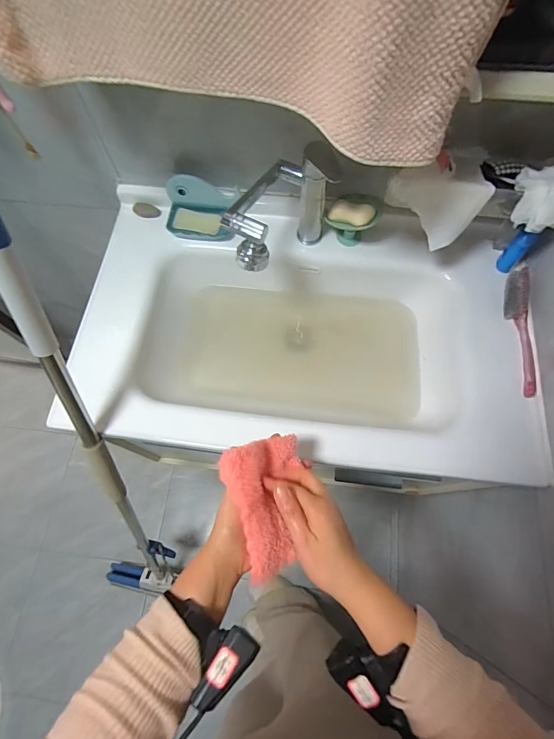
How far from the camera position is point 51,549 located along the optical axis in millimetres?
1246

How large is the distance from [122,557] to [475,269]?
4.621 ft

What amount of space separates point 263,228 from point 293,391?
1.246 ft

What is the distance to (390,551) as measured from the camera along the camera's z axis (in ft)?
4.053

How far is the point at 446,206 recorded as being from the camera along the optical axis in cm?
54.6

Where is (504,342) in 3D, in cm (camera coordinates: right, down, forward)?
(39.4, -4.7, 63.9)

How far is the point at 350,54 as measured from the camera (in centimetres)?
32.7

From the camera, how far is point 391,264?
2.358ft

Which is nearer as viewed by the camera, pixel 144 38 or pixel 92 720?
pixel 92 720

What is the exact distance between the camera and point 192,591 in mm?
369

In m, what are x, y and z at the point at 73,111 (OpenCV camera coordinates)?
(-0.347, -0.438, 0.628)

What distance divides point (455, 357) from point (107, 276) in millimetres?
669

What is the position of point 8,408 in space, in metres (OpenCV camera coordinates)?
(-1.043, 0.150, 1.435)

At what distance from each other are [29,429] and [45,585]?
55.7cm

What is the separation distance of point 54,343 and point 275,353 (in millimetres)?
444

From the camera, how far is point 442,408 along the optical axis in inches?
26.80

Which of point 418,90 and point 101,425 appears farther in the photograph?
point 101,425

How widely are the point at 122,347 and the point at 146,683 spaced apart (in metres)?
0.548

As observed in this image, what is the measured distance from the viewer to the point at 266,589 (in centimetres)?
115.9

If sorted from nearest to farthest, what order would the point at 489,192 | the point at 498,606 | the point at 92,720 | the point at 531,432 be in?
the point at 92,720, the point at 489,192, the point at 531,432, the point at 498,606

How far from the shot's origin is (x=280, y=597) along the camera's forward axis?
3.708ft

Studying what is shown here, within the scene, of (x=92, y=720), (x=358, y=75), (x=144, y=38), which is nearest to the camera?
(x=92, y=720)
